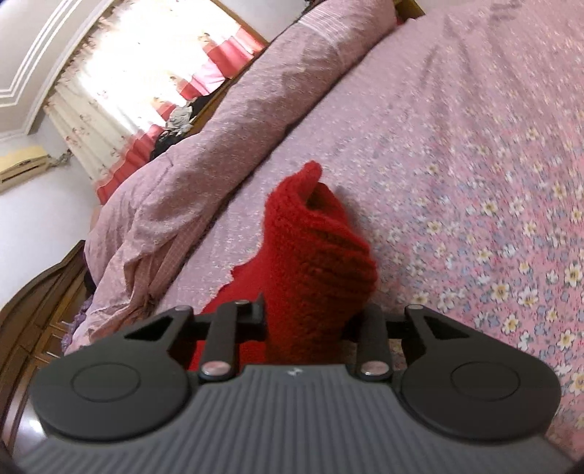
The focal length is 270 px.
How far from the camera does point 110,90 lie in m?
2.014

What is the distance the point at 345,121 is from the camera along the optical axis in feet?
1.308

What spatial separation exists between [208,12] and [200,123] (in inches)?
46.54

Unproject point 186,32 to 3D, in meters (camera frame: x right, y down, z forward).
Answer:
(-1.026, -1.805, 1.929)

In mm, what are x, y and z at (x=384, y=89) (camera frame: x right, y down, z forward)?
(135, -206, 361)

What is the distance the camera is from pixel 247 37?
83.81 inches

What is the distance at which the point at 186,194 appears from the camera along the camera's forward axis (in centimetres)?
57.9

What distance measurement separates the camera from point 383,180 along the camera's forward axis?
0.236 m

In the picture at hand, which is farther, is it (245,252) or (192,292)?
(192,292)

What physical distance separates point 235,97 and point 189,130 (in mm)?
1712

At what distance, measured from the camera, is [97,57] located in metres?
1.813

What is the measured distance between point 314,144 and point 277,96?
201 mm

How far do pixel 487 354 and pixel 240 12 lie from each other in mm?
2953

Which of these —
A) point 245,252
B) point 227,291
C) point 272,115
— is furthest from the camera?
point 272,115

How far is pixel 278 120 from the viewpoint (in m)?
0.571

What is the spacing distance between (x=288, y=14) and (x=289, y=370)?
2940 millimetres

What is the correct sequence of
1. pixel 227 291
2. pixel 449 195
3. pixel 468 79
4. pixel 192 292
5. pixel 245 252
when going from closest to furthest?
pixel 449 195
pixel 468 79
pixel 227 291
pixel 245 252
pixel 192 292

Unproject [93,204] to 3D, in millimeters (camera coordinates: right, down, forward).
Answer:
(-2031, -206, 2186)

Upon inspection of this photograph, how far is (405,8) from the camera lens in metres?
1.357

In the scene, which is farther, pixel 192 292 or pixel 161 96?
pixel 161 96

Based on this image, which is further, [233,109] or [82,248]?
[82,248]

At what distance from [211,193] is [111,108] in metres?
2.456

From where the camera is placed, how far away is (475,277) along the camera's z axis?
0.123 metres
